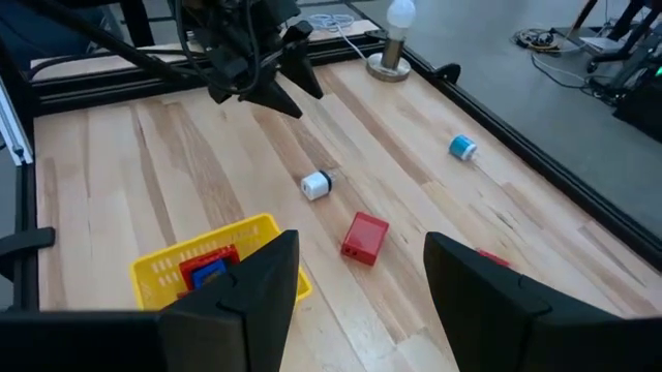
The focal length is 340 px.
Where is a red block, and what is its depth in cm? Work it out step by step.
Position in the image: (364, 239)
Opposite edges: (356, 258), (372, 217)
Size in pixels = √((372 - 356)² + (258 - 217)²) = 44 px
Actual size ≈ 5.8 cm
Depth = focal length · actual size / size in pixels = 340 · 5.8 / 44 = 44.8 cm
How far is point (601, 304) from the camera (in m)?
0.429
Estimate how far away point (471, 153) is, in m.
0.573
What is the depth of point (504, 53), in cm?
307.1
